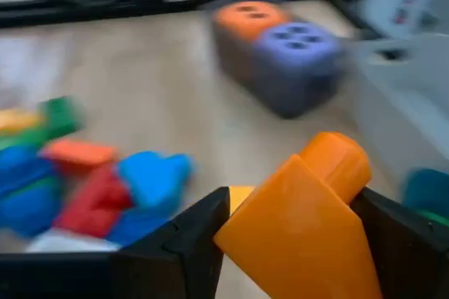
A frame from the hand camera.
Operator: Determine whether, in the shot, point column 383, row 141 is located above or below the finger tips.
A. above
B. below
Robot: A
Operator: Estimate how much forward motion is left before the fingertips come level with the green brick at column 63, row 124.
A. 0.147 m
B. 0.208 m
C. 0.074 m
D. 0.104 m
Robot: B
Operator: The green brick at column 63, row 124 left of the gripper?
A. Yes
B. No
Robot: A
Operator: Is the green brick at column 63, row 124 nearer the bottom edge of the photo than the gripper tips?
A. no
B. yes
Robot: A
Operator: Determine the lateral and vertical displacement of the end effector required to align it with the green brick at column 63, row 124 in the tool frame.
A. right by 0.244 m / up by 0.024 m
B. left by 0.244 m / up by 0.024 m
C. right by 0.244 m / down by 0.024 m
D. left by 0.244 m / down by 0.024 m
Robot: D
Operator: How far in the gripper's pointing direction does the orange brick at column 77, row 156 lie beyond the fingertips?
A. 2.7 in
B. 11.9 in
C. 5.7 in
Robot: C
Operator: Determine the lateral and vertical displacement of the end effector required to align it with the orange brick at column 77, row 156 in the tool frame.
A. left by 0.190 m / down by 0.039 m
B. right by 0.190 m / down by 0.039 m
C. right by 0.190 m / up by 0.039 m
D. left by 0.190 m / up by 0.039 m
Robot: A
